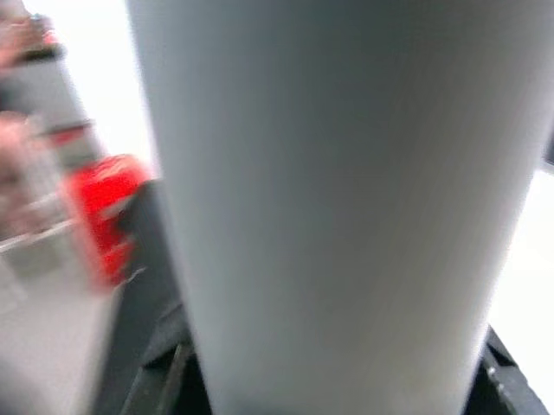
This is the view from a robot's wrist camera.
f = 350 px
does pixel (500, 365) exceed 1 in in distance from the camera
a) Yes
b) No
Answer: a) Yes
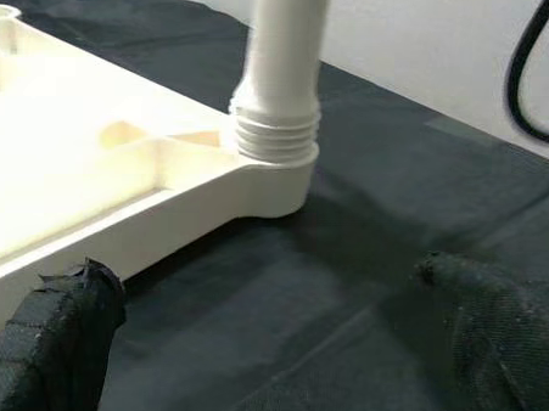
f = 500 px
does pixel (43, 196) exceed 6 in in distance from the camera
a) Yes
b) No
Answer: a) Yes
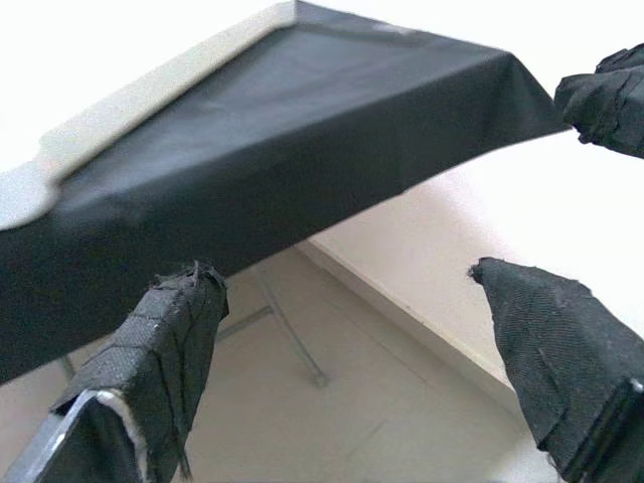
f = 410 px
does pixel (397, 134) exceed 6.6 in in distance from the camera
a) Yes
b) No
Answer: a) Yes
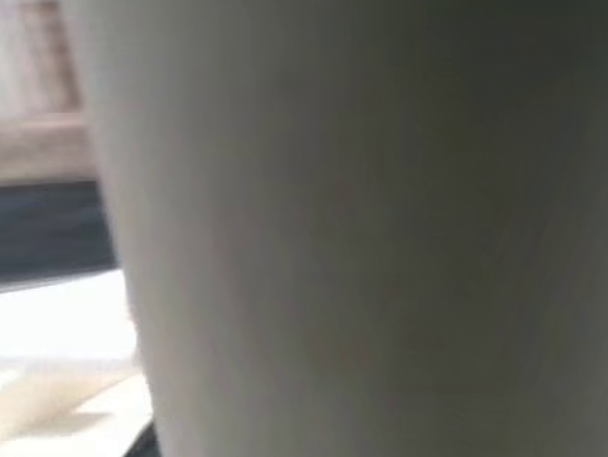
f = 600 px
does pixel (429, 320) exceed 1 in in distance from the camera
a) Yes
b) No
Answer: a) Yes
